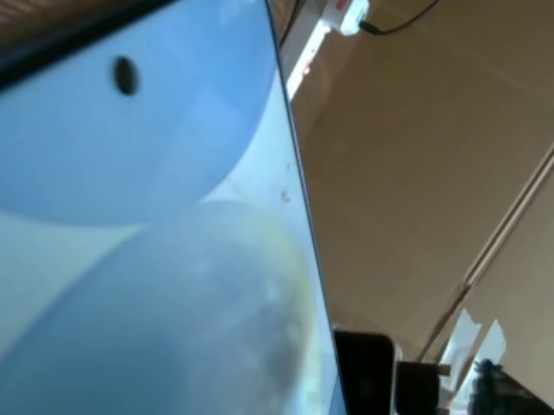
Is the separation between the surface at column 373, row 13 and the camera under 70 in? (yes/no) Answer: Yes.
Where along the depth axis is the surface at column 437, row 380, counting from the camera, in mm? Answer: It's about 186 mm away.
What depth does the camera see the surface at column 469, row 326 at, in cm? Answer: The camera is 90.8 cm from the surface at column 469, row 326.
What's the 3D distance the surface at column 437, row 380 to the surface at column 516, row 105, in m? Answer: About 0.797 m.
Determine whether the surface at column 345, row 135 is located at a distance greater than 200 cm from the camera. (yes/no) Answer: No.
